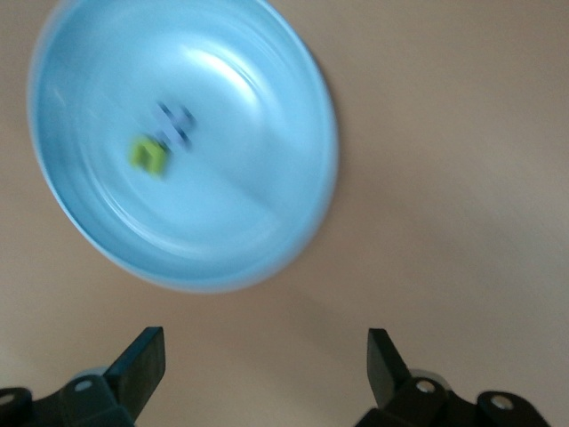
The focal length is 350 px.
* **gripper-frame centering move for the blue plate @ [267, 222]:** Left 0.4 cm and up 5.2 cm.
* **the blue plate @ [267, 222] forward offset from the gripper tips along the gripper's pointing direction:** 7.8 cm.
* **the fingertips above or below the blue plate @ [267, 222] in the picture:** Below.
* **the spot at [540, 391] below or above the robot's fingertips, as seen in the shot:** Below.
